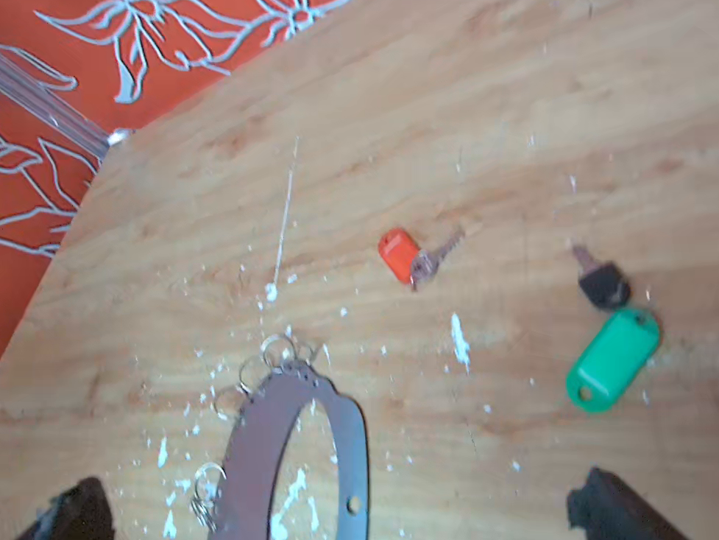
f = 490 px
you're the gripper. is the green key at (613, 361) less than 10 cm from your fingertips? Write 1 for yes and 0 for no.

0

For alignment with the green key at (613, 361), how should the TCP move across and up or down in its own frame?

right by 11.5 cm, then down by 6.2 cm

